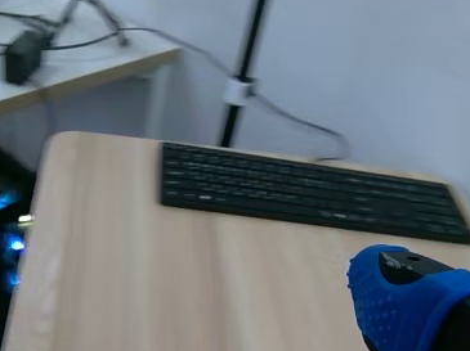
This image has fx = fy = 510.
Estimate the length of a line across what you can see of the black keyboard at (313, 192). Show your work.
Real size ≈ 40.5 cm
Endpoints: (161, 173), (460, 212)
Size in the image = √((460 - 161)² + (212 - 173)²) = 302 px
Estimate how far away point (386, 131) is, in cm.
78.4
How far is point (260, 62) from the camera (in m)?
0.858
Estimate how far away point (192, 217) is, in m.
0.584
